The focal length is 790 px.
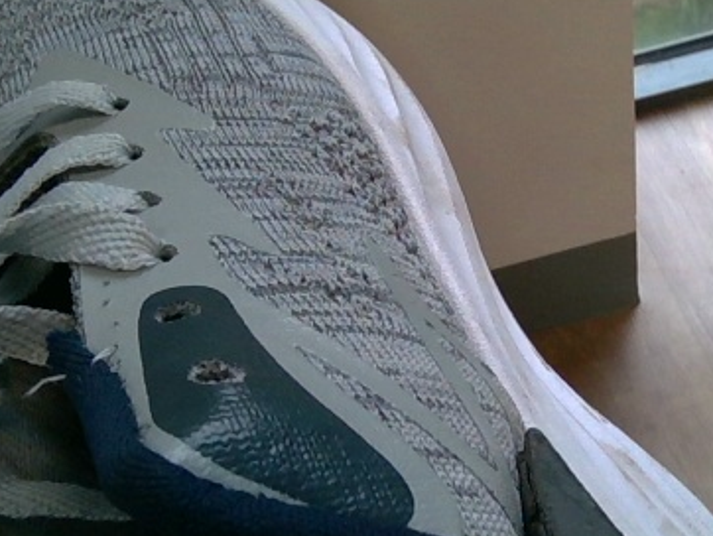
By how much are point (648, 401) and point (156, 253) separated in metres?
0.777

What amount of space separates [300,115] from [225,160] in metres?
0.021

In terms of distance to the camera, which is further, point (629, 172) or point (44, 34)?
point (629, 172)

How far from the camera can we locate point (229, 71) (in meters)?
0.134

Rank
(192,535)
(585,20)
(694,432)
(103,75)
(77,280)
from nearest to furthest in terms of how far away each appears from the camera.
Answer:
(192,535) < (77,280) < (103,75) < (585,20) < (694,432)

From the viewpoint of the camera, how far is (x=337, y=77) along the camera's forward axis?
14.7 centimetres

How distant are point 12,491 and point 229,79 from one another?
0.229ft

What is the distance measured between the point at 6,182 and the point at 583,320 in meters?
0.685

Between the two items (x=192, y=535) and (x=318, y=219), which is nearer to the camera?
(x=192, y=535)

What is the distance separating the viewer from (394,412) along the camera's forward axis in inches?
3.06

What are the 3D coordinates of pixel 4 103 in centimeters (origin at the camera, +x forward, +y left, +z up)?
(13.5, 5.7, 2.7)

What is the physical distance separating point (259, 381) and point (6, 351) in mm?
40

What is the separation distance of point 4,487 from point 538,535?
72 millimetres

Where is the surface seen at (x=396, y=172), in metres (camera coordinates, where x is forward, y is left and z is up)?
(0.133, -0.007, 0.016)

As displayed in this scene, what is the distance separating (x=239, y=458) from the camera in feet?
0.220

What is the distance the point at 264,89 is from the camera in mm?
132

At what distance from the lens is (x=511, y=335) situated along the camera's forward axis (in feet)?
0.454

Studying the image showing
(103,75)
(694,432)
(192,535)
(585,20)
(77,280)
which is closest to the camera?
(192,535)

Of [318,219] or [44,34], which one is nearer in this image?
[318,219]

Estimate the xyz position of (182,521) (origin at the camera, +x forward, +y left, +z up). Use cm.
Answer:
(6.5, 1.4, -2.0)

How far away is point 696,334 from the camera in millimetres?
828

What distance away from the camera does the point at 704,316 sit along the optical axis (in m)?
0.839

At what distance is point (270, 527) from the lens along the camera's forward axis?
0.208ft
